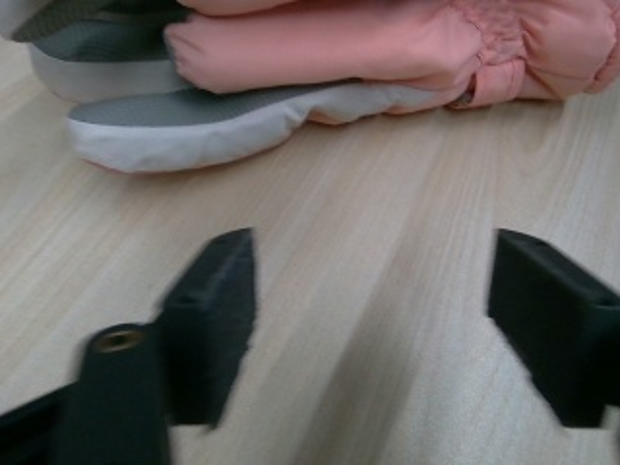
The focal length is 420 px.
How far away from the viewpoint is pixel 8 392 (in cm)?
12.1

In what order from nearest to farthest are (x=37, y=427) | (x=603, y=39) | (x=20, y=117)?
(x=37, y=427) < (x=603, y=39) < (x=20, y=117)

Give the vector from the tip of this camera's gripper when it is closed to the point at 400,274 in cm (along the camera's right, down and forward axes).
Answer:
(1.3, 0.8, 3.1)

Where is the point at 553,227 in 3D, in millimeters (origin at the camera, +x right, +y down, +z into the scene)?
(93, -2, 154)

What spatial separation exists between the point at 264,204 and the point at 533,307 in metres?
0.10

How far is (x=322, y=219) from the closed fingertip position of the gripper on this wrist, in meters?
0.04

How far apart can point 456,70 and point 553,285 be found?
0.10 m

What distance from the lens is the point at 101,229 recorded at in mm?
146

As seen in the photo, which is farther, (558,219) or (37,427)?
(558,219)

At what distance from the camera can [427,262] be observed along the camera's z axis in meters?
0.14

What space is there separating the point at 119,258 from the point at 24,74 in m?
0.10

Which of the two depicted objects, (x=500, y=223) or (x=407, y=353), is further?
(x=500, y=223)

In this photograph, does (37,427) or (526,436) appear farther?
(526,436)

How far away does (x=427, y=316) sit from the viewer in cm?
13.6

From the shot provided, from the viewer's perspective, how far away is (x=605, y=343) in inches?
2.41

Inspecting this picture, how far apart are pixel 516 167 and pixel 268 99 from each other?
10.4cm

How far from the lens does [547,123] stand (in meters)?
0.18

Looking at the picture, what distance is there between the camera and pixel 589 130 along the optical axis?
17.9 centimetres

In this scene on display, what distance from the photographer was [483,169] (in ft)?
0.54

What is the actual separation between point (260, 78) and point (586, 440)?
14.7cm

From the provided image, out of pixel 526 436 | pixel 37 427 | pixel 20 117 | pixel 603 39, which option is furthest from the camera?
pixel 20 117

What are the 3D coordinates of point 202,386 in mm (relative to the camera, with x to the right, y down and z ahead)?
(-18, 25, 70)

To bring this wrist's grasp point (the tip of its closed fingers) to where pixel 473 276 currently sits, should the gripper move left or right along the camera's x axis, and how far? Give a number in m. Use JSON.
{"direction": "right", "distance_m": 0.040}

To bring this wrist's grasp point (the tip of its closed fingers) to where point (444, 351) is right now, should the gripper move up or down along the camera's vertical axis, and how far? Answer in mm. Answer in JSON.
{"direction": "down", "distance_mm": 31}

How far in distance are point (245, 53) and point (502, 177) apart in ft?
0.36

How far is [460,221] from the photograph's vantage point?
0.503ft

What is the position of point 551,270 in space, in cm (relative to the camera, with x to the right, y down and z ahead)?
(4.1, 0.6, 6.8)
